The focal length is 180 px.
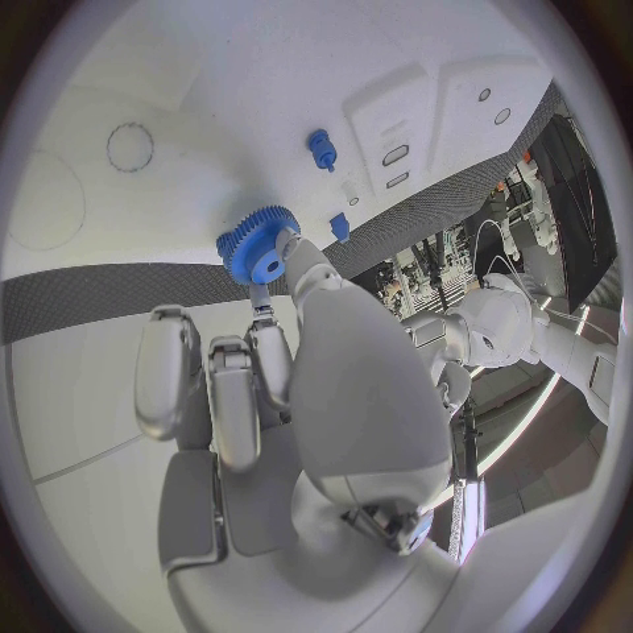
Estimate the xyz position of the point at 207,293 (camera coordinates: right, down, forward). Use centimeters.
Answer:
(-15.6, -2.8, 24.4)

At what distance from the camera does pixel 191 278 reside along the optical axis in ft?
0.604

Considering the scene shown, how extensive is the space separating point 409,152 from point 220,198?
149mm

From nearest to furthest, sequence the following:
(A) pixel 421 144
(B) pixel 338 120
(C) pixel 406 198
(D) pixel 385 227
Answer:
(B) pixel 338 120 → (A) pixel 421 144 → (C) pixel 406 198 → (D) pixel 385 227

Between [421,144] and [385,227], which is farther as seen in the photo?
[385,227]

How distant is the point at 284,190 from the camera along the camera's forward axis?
0.401 feet

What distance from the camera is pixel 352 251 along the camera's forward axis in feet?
1.125

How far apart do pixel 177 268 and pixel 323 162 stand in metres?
0.158

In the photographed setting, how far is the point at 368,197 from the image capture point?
17.1 cm

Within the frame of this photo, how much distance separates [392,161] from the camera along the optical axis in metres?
0.117

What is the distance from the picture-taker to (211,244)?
0.459 feet

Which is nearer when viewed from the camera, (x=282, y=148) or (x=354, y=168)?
(x=282, y=148)

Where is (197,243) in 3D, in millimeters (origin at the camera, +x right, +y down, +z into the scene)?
(-95, -49, 128)

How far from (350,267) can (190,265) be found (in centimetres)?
37.7

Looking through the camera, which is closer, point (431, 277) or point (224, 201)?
point (224, 201)

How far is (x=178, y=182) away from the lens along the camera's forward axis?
0.073 metres

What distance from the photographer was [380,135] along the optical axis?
9.0 cm

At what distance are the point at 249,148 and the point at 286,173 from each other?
0.034m

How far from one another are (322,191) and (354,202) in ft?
0.097

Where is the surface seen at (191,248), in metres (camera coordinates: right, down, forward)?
(-0.102, -0.047, 0.130)

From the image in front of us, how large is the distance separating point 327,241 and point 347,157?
0.436ft

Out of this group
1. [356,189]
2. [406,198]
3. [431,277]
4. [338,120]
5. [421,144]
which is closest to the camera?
[338,120]

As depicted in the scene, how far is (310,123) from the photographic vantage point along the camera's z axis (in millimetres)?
77
